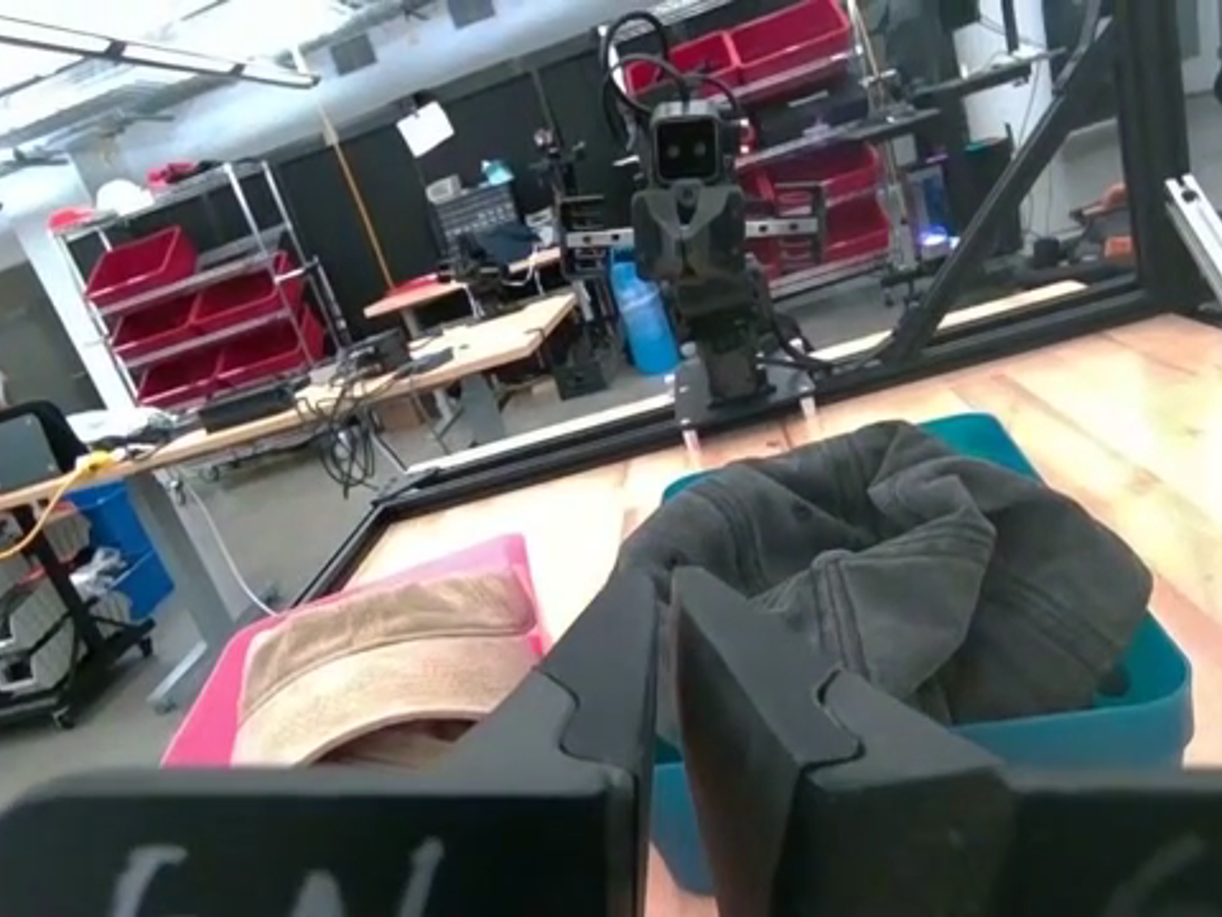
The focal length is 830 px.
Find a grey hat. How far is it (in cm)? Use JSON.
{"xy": [889, 574], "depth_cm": 26.6}
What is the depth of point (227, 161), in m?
4.384
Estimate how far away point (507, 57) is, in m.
4.301
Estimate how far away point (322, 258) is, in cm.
442.9
